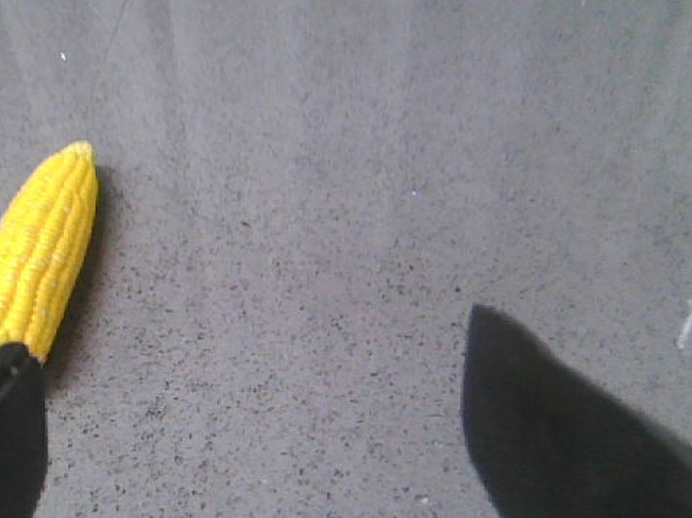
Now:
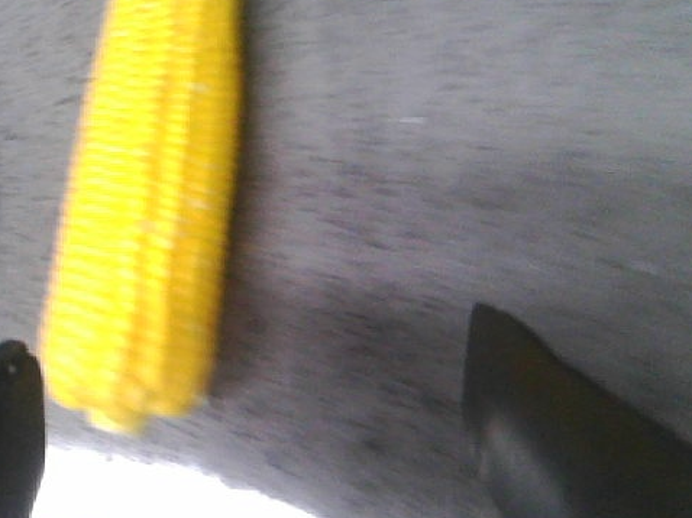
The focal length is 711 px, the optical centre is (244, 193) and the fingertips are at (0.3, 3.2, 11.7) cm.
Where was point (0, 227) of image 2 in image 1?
out of view
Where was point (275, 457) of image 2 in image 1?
[85, 427]
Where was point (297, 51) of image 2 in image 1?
[132, 227]
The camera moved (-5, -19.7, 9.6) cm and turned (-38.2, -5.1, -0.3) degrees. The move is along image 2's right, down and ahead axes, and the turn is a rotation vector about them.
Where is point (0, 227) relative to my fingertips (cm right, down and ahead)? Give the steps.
In image 1: out of view, so can't triangulate
Depth by eye ~ 25.2 cm
Right of the camera = (x - centre x) * depth / focal length = (0 - 244) * 25.2 / 711 = -8.6 cm
Down from the camera = (y - centre y) * depth / focal length = (227 - 193) * 25.2 / 711 = 1.2 cm
From the fingertips = (right, down, depth) - fingertips = (-8.6, 1.2, 25.2) - (0.3, 3.2, 11.7) = (-8.9, -2.0, 13.5) cm
Between the fingers? no
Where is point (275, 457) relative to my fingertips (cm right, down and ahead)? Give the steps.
In image 1: (85, 427)
Lens distortion: small
Without the rotation = (85, 427) rotated by (38.2, 5.1, 0.3) degrees = (151, -66)
Parallax in y = -66 - 457 = -523 px
Pixels from centre = -66 - 193 = -259 px
Depth = (focal length * move down - pixels from centre * move ahead) / parallax = (711 * (-19.7) - (-259) * 9.6) / (-523) = (-14006.7 - (-2486.4)) / (-523) = -11520.3 / (-523) = 22.0 cm
Right of the camera = (x - centre x) * depth / focal length = (275 - 244) * 22.0 / 711 = 1.0 cm
Down from the camera = (y - centre y) * depth / focal length = (457 - 193) * 22.0 / 711 = 8.2 cm
From the fingertips = (right, down, depth) - fingertips = (1.0, 8.2, 22.0) - (0.3, 3.2, 11.7) = (0.7, 5.0, 10.3) cm
Between the fingers? no
